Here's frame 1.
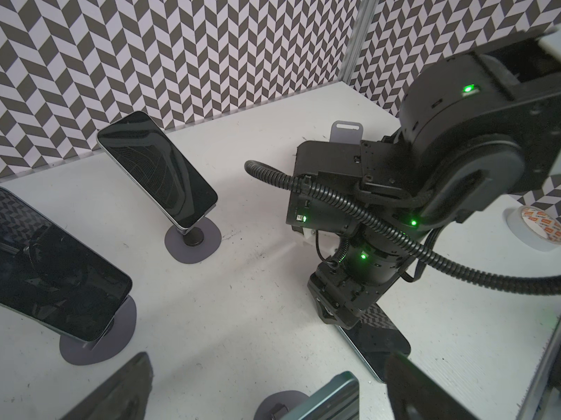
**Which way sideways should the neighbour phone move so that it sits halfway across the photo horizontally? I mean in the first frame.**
Left.

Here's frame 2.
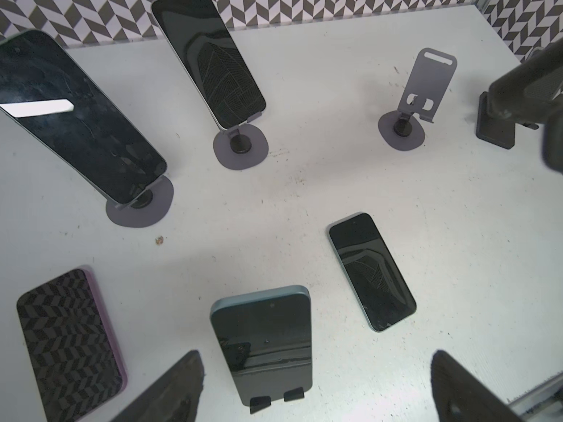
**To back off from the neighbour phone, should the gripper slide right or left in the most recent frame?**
Right.

